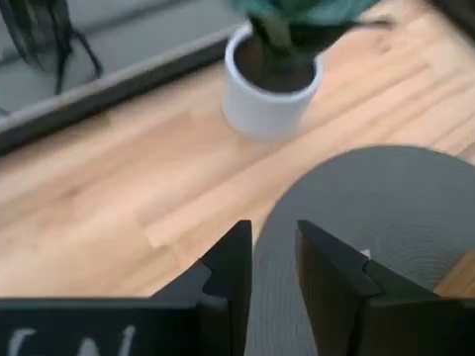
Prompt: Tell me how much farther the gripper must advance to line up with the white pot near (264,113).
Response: 21.2 centimeters in the pointing direction.

